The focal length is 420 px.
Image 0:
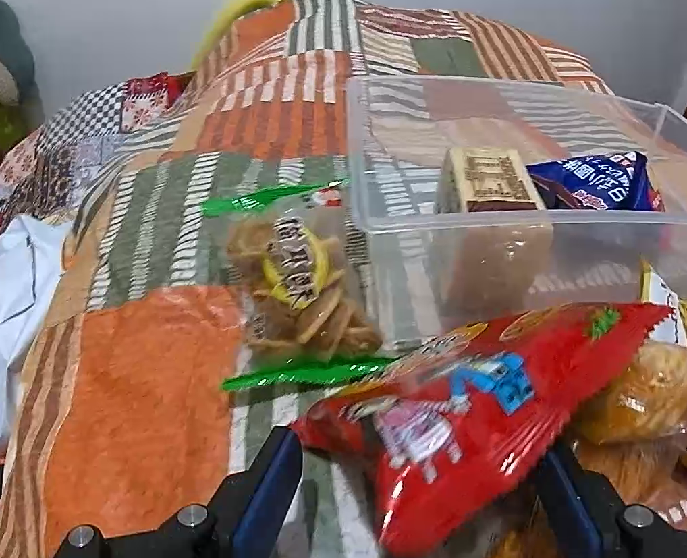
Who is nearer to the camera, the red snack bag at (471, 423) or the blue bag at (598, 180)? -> The red snack bag
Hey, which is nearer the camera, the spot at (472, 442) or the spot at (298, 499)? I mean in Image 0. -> The spot at (472, 442)
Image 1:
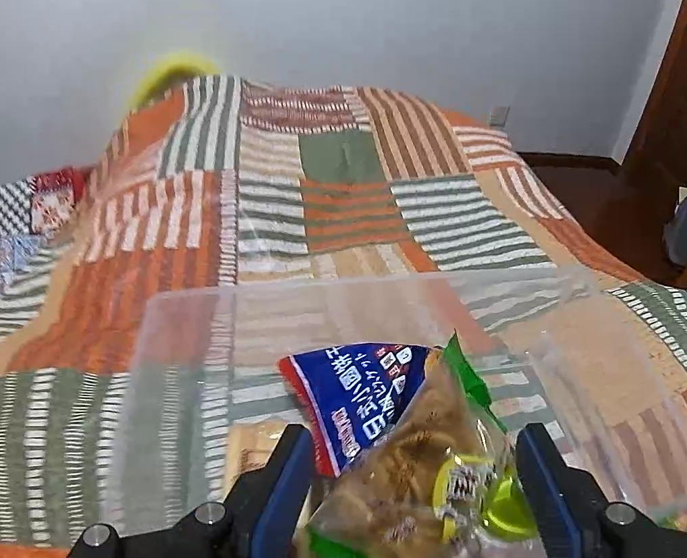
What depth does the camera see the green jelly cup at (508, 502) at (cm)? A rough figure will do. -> About 13 cm
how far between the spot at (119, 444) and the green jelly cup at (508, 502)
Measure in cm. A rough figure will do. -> About 21 cm
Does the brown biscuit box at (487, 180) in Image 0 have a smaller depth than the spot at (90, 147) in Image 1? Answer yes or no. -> Yes
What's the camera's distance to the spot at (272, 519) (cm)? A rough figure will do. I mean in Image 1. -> About 8 cm
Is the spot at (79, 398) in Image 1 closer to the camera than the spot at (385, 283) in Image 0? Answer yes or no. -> No
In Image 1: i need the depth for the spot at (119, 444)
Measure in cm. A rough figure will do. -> About 20 cm
